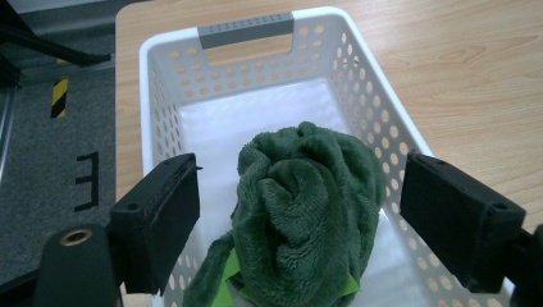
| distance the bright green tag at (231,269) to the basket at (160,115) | 12.2cm |
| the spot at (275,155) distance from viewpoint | 17.8cm |
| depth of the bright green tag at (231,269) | 15.8cm |
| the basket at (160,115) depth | 20.7cm |
